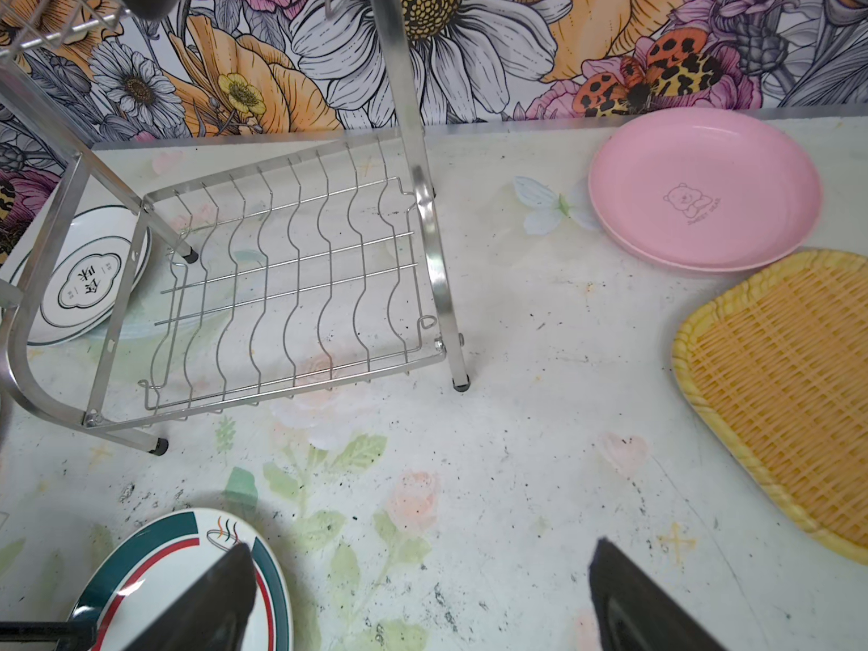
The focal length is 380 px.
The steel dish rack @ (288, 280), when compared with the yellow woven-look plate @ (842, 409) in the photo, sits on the left.
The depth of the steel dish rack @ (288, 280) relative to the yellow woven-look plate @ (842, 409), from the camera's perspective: farther.
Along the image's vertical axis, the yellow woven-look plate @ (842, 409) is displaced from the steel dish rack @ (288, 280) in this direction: down.
